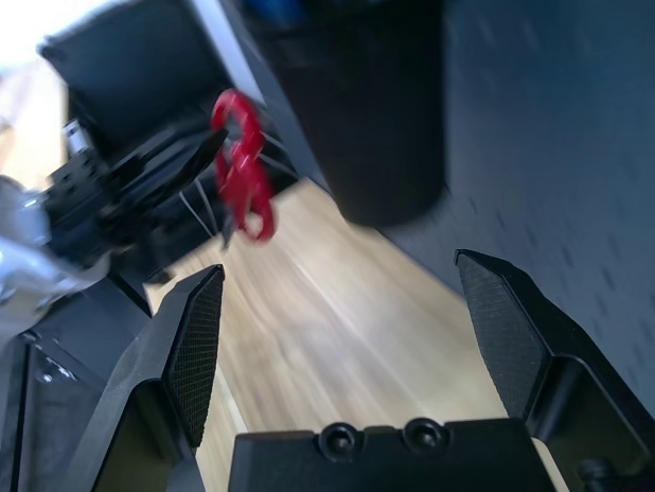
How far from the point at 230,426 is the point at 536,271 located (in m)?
0.29

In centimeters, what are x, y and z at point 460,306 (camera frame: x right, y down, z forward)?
(12.9, 5.9, 40.8)

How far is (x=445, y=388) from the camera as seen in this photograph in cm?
35.4

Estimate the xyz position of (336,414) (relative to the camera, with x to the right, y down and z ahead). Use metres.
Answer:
(0.008, 0.147, 0.363)

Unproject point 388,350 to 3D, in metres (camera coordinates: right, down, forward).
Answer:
(0.057, 0.099, 0.396)

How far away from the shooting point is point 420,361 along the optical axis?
0.38 meters

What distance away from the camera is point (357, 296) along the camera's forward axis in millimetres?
454

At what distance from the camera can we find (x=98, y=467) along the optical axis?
0.212 ft

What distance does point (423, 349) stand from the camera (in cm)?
38.6

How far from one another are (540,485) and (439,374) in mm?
324

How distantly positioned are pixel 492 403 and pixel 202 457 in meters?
0.25

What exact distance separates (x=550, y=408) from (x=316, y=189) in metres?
0.54

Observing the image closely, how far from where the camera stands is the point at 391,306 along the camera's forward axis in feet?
1.41

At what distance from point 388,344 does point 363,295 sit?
6.8cm

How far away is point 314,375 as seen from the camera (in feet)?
1.30

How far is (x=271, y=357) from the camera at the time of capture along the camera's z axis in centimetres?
42.4

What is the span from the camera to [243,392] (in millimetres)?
404
